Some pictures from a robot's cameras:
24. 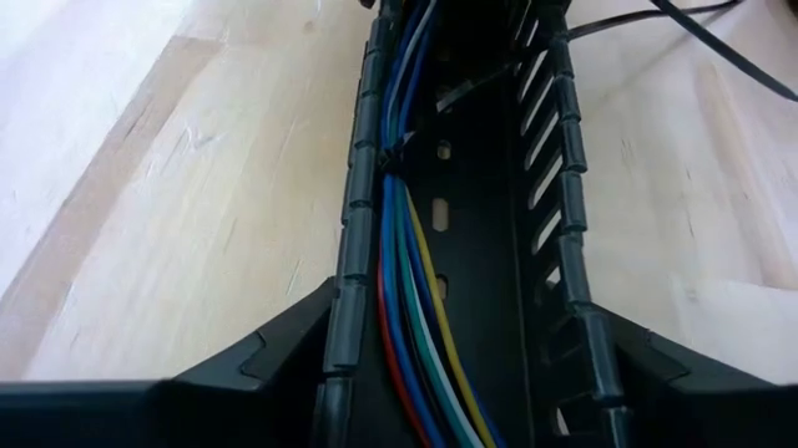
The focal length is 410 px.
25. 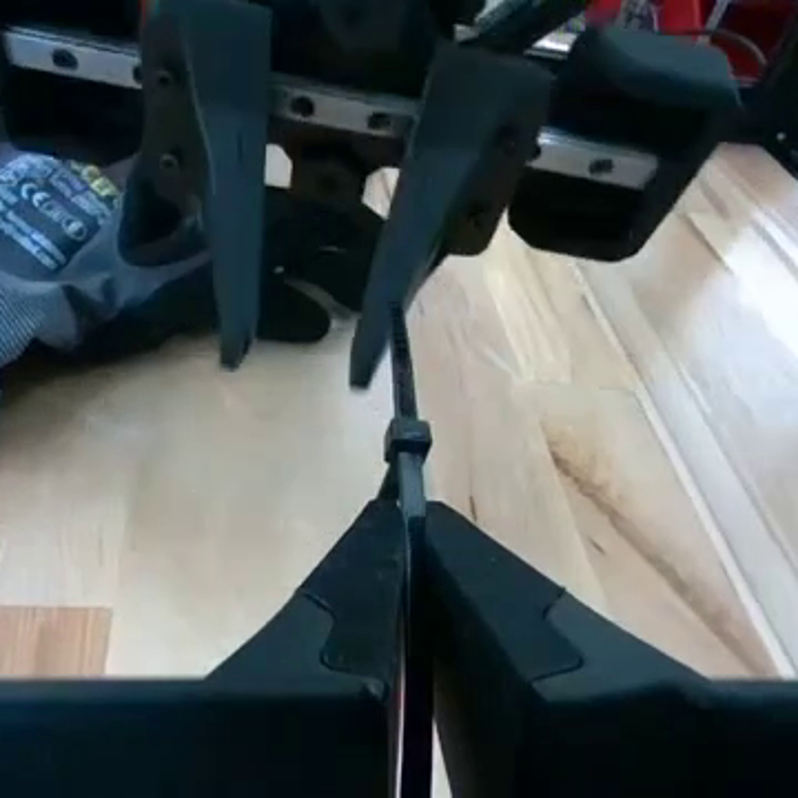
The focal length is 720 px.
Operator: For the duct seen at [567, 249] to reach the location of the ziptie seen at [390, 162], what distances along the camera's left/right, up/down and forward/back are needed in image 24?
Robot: Left by 3.8 cm, up by 2.2 cm, forward by 2.6 cm
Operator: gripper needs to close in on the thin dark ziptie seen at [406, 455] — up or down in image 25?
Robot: Up
